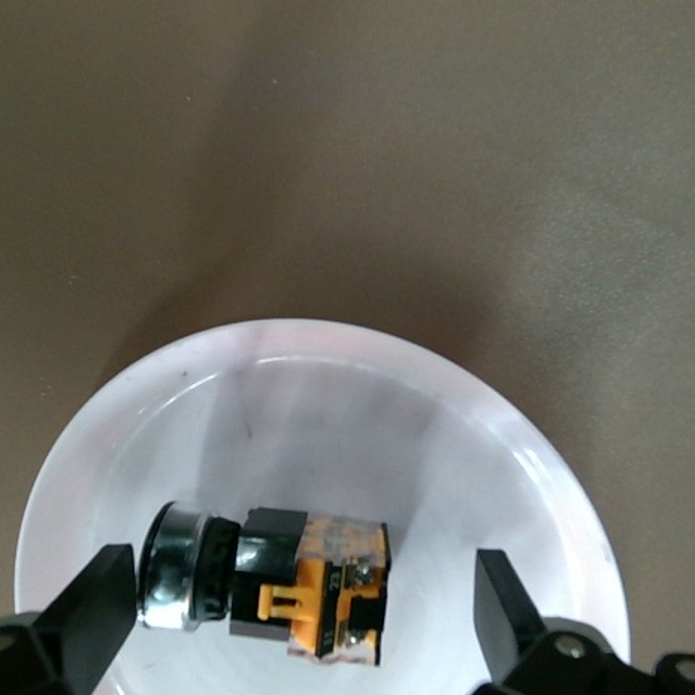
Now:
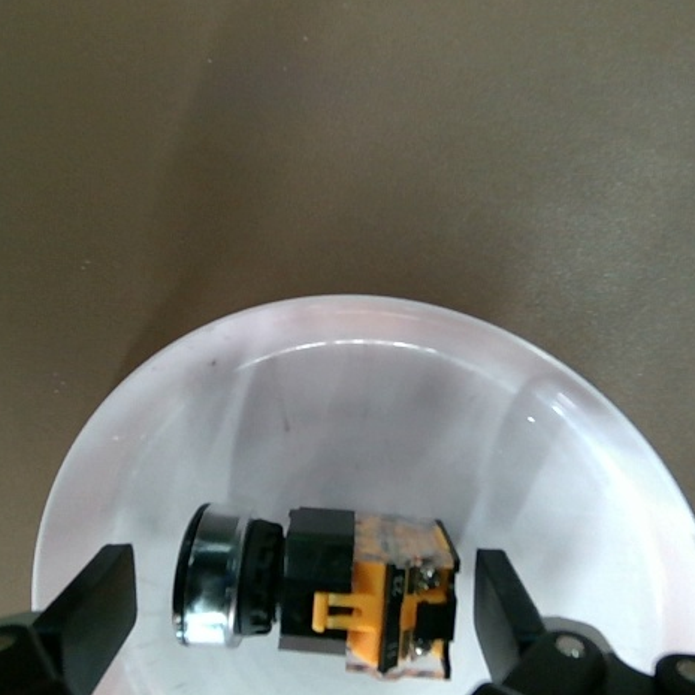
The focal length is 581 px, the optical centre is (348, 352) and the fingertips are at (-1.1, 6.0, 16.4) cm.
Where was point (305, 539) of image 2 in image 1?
[256, 536]
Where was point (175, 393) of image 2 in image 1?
[148, 401]
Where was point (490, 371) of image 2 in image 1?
[434, 392]
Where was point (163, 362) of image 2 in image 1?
[137, 373]
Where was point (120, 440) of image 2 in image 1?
[97, 443]
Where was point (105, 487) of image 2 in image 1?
[82, 486]
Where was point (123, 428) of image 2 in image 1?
[100, 432]
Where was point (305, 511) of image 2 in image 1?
[262, 511]
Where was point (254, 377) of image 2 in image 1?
[221, 388]
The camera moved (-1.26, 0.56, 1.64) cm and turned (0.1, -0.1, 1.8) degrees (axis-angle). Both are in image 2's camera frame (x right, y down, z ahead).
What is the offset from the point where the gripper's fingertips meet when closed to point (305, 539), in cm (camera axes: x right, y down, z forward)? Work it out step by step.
In image 1: (256, 536)
Lens distortion: small
With the camera's turn undone = (256, 536) rotated by (-0.1, 0.1, -1.8) degrees = (263, 540)
Parallax in x = 263 − 305 = -42 px
Pixels from centre = 263 − 348 = -85 px
Depth = (focal length × move right − pixels from centre × move ahead) / parallax = (581 × (-1.26) − (-85) × 1.64) / (-42) = (-732.06 − (-139.4)) / (-42) = -592.66 / (-42) = 14.1 cm
Right of the camera = (x − centre x) × depth / focal length = (305 − 348) × 14.1 / 581 = -1.0 cm
Down from the camera = (y − centre y) × depth / focal length = (539 − 352) × 14.1 / 581 = 4.5 cm
Offset = (right, down, depth) − fingertips = (-1.0, 4.5, 14.1) − (-1.1, 6.0, 16.4) = (0.1, -1.5, -2.3) cm
Is that point where the fingertips would close? maybe
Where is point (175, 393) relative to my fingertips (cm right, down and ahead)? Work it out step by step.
In image 1: (148, 401)
Lens distortion: small, but the shift is too small to rely on once the turn is undone
Depth ≈ 16.5 cm
Right of the camera = (x − centre x) × depth / focal length = (175 − 348) × 16.5 / 581 = -4.9 cm
Down from the camera = (y − centre y) × depth / focal length = (393 − 352) × 16.5 / 581 = 1.2 cm
Offset = (right, down, depth) − fingertips = (-4.9, 1.2, 16.5) − (-1.1, 6.0, 16.4) = (-3.8, -4.8, 0.1) cm
Is that point where the fingertips would close? no
